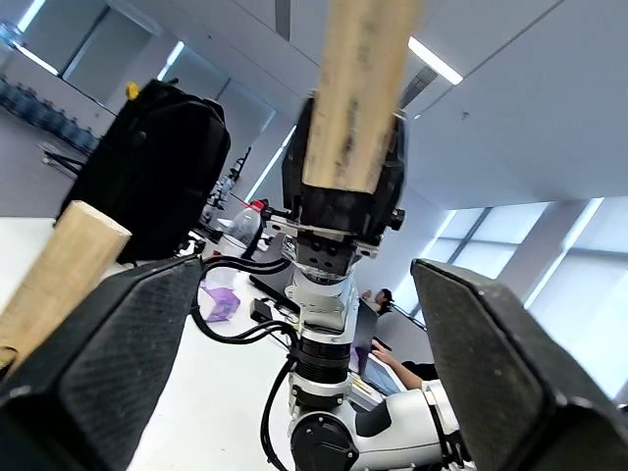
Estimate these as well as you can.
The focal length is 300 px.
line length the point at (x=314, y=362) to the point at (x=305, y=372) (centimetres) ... 1.5
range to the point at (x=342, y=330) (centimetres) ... 29.8
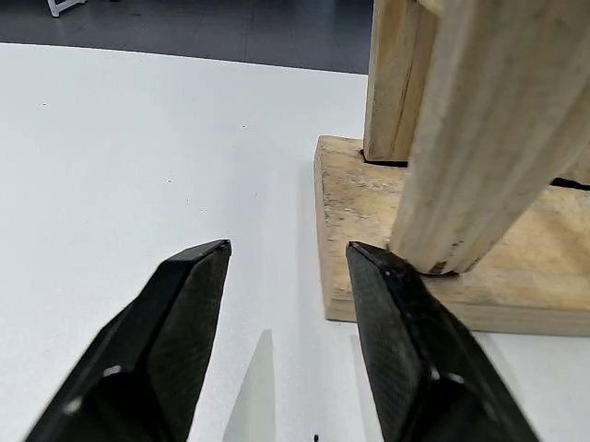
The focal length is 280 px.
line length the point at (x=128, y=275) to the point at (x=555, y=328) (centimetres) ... 22.0
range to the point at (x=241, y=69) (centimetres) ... 33.5
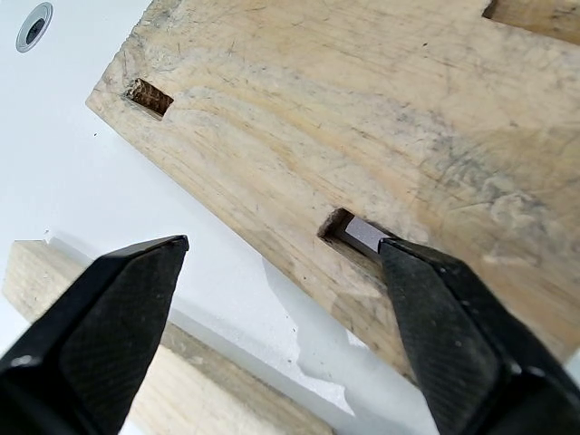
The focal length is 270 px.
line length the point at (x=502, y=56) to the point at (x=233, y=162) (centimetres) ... 10.5
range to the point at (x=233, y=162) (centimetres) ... 11.8
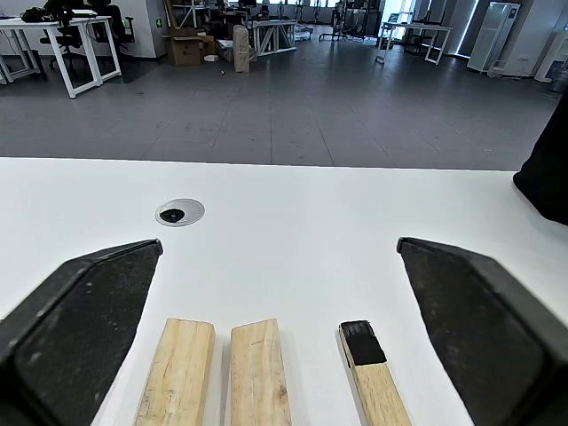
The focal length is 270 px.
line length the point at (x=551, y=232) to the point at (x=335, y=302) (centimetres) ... 32.8
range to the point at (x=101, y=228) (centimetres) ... 31.4
